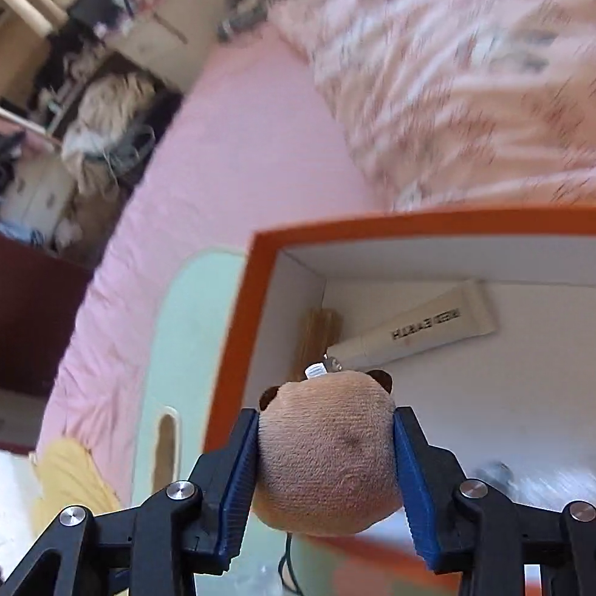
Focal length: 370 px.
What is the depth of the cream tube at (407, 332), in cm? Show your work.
Real size ≈ 8.6 cm
Edge pixels: (334, 361), (486, 303)
Apparent size = √((486 − 334)² + (361 − 303)²) = 163 px
Distance from the camera = focal length × real size / apparent size = 370 × 8.6 / 163 = 19.5 cm
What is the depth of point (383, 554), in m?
0.169
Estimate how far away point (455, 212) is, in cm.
12.9
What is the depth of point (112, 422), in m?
0.748
